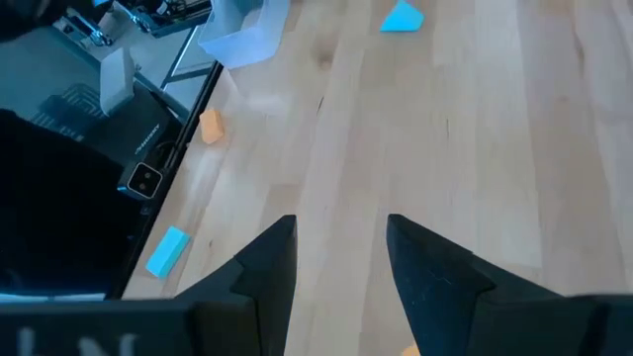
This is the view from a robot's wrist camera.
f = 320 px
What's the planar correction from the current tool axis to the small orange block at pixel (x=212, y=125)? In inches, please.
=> It's 6.7 inches to the left and 1.8 inches down in the gripper's frame.
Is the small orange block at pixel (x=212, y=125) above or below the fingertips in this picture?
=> In the picture, the small orange block at pixel (x=212, y=125) is above the fingertips.
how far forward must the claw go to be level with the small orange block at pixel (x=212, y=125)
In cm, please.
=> That'd be 40.1 centimetres.
